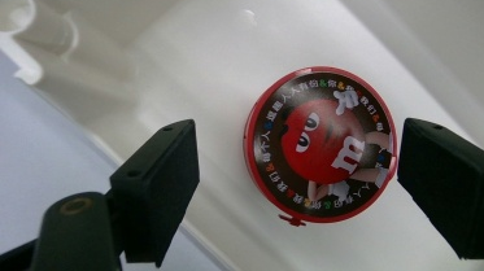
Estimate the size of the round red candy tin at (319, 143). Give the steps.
Actual size ≈ 6.3 cm
Opposite edges: (278, 81), (363, 209)
Size in pixels = √((363 - 278)² + (209 - 81)²) = 154 px
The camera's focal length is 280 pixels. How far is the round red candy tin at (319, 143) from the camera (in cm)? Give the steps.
Depth = focal length · actual size / size in pixels = 280 · 6.3 / 154 = 11.5 cm
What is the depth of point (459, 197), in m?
0.070
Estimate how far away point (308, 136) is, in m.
0.113
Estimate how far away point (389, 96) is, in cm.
20.6
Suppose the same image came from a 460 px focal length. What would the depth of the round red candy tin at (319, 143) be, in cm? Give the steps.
Depth = focal length · actual size / size in pixels = 460 · 6.3 / 154 = 18.8 cm
